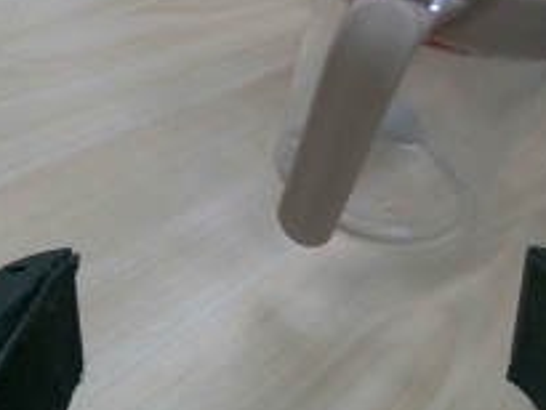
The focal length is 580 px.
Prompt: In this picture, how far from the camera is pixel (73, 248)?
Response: about 17.7cm

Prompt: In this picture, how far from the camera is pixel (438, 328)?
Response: about 18.2cm

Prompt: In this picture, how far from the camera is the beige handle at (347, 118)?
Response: about 13.9cm

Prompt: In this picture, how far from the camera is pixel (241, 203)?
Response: about 20.4cm

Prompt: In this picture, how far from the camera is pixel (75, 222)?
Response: about 18.4cm

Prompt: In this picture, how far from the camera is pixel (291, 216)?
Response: about 16.3cm

